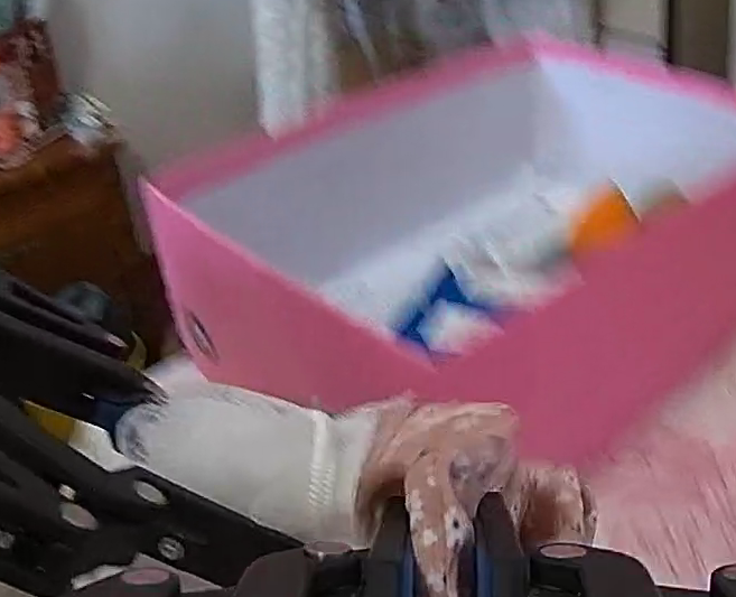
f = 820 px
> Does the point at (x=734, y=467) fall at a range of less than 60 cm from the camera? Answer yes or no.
Yes.
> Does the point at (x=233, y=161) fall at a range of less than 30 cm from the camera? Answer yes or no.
No.
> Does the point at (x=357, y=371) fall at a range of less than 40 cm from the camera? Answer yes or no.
Yes.
